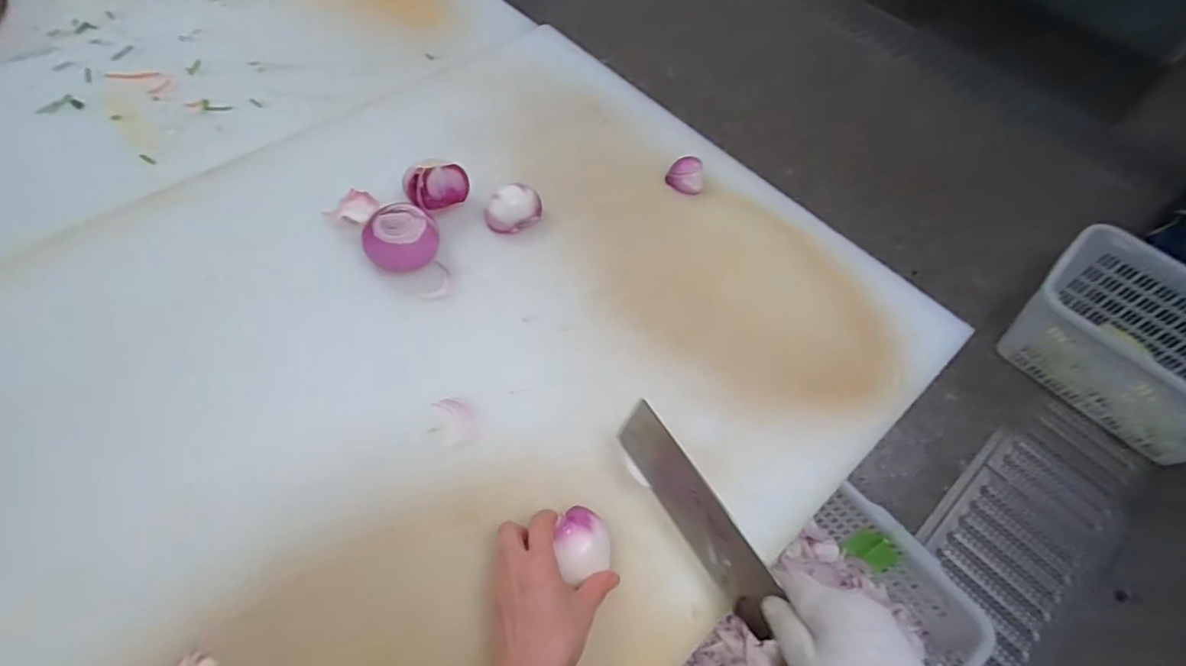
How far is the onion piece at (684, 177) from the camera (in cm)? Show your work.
Edge pixels: (687, 155), (687, 194)
Real span ~ 5.3 cm
Span in the image = 194 - 155 = 39 px
Focal length ~ 570 px
Depth = focal length * real span / span in the image = 570 * 5.3 / 39 = 77.5 cm
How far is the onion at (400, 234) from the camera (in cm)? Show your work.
Edge pixels: (360, 236), (439, 236)
Real span ~ 9.1 cm
Span in the image = 439 - 360 = 79 px
Depth = focal length * real span / span in the image = 570 * 9.1 / 79 = 65.7 cm
